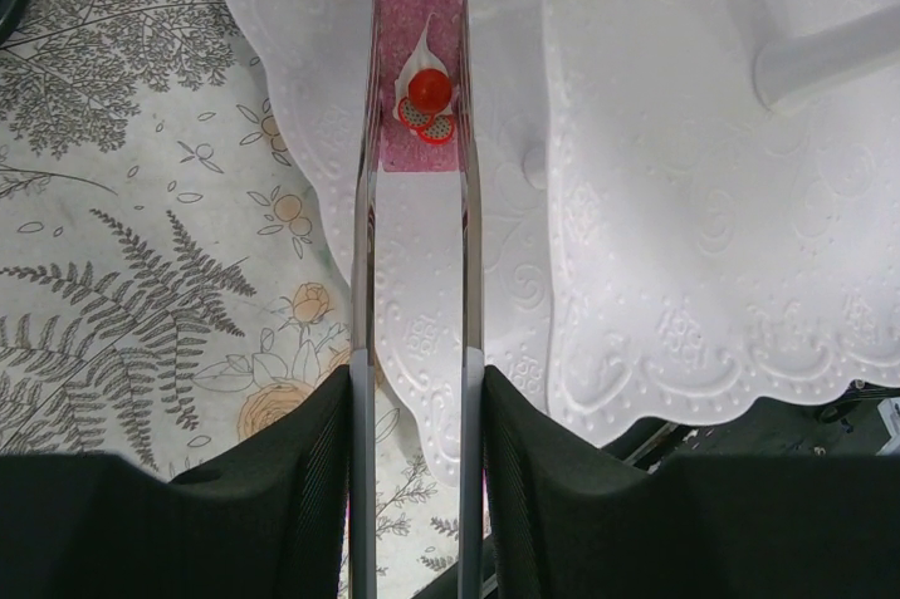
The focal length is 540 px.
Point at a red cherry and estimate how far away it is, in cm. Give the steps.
Location: (431, 84)
Edges: (414, 75), (445, 106)
Apparent size = sqrt((445 - 414)**2 + (106 - 75)**2) = 44 px
True size ~ 1.2 cm
Distance from the camera = focal length * true size / apparent size = 540 * 1.2 / 44 = 14.7 cm
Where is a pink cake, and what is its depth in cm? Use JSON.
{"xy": [409, 156], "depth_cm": 16.2}
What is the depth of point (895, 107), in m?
0.179
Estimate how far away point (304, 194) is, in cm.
24.6
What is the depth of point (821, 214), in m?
0.174
